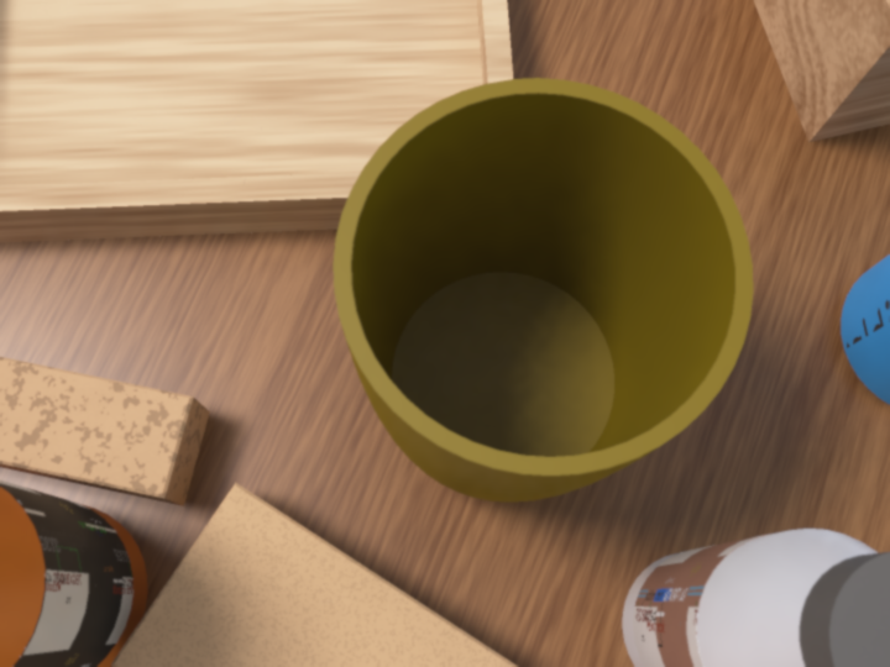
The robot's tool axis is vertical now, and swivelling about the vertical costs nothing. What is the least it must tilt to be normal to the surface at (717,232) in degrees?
90
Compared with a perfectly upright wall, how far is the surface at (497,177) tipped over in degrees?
2
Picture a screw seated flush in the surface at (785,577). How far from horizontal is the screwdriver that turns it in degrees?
18
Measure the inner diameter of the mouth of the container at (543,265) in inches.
3.1
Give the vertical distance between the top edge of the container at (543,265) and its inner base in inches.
4.0
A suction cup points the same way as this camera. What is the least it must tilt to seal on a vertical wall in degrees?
74
